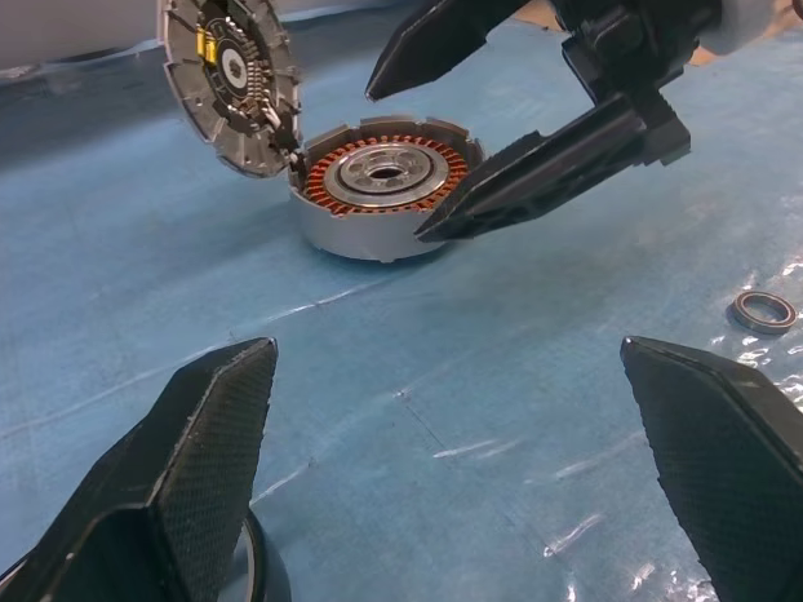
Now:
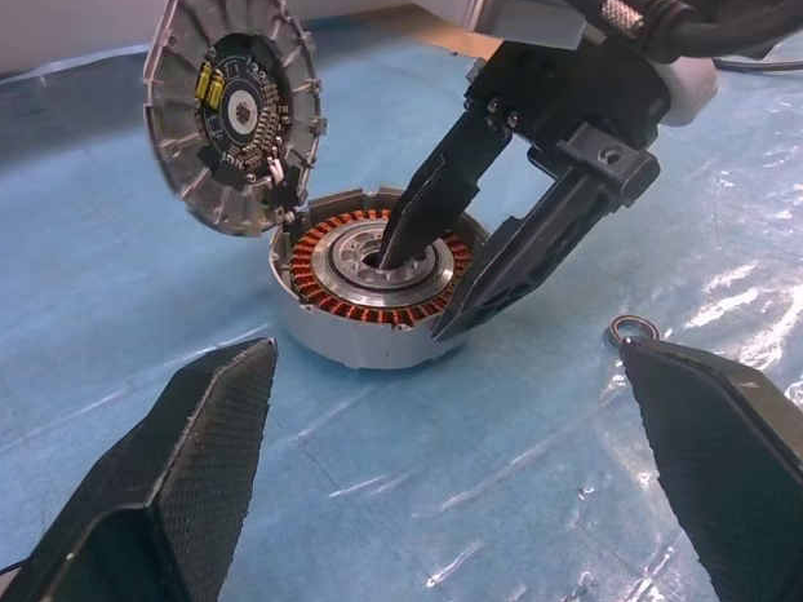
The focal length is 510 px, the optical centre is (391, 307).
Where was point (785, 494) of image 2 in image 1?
on the gripper
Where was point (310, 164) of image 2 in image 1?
moved
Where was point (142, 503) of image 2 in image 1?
on the gripper
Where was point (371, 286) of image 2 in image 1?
moved
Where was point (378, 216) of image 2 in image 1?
moved
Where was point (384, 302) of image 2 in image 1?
moved
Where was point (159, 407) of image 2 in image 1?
on the gripper
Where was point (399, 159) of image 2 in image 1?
hidden
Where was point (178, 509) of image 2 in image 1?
on the gripper
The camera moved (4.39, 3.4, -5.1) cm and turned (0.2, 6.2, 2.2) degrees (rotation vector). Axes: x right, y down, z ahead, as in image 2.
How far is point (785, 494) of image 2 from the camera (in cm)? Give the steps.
In image 1: it moves with the camera, so can't triangulate
Estimated depth: about 6.2 cm
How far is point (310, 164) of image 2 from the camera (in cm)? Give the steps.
In image 1: it moved, so can't triangulate
Estimated depth: about 21.7 cm
